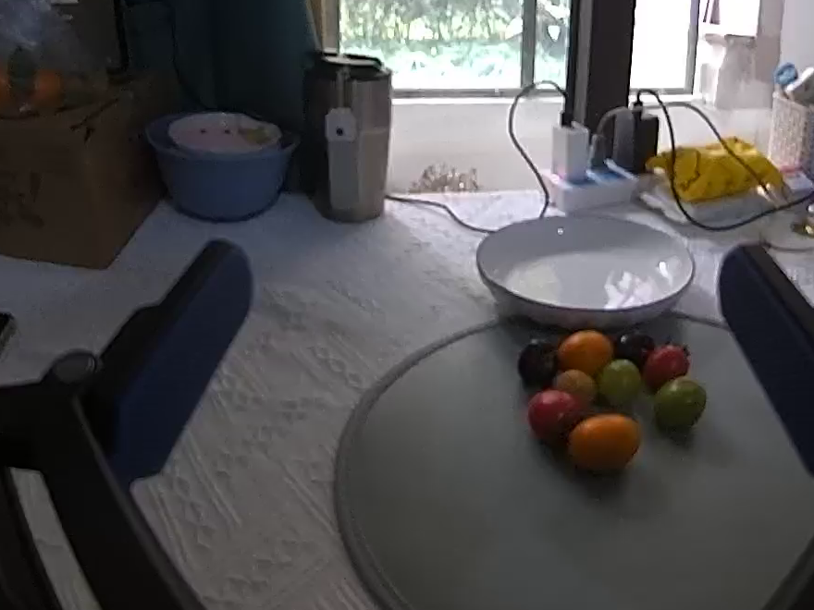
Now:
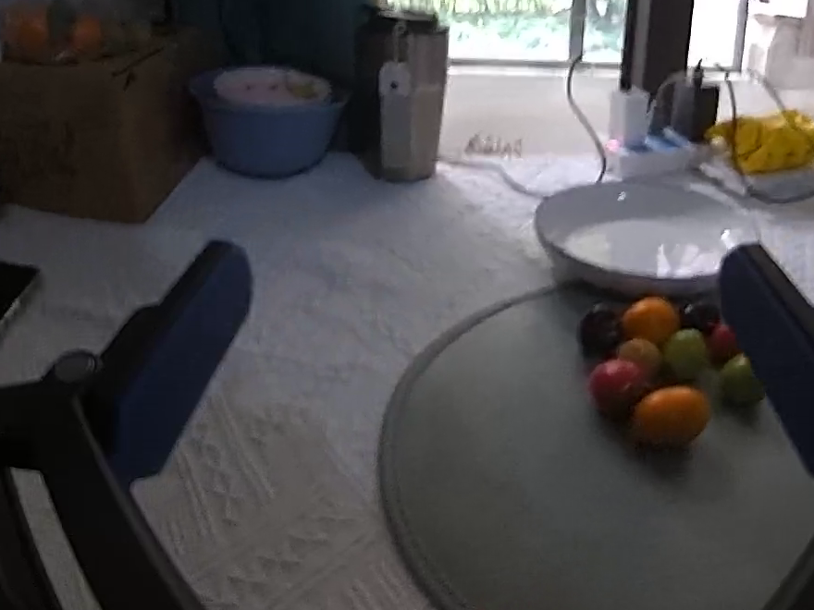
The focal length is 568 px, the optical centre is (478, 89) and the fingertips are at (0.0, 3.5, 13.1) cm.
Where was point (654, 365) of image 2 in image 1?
[589, 395]
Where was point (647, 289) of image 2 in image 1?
[585, 322]
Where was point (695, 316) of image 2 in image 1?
[629, 346]
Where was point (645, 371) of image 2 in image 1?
[580, 401]
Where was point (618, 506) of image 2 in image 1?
[557, 526]
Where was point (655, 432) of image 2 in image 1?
[590, 458]
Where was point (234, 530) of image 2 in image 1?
[206, 555]
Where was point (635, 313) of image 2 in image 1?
[571, 346]
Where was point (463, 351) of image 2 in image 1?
[411, 385]
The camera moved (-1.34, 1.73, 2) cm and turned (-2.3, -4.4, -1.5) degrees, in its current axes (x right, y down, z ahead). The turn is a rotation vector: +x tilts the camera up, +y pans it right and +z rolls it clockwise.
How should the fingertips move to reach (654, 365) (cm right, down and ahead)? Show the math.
Same point in image 1: (589, 395)
Lens distortion: too large to triangulate
Depth by eye ≈ 27.2 cm
Right of the camera ≈ 9.6 cm
Down from the camera ≈ 15.1 cm
From the fingertips = (right, down, depth) − fingertips = (9.6, 15.1, 27.2) − (0.0, 3.5, 13.1) = (9.6, 11.6, 14.1) cm
Between the fingers? no
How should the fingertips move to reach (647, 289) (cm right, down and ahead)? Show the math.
Same point in image 1: (585, 322)
Lens distortion: too large to triangulate
Depth by eye ≈ 33.4 cm
Right of the camera ≈ 10.8 cm
Down from the camera ≈ 12.8 cm
From the fingertips = (right, down, depth) − fingertips = (10.8, 12.8, 33.4) − (0.0, 3.5, 13.1) = (10.8, 9.3, 20.3) cm
Between the fingers? no
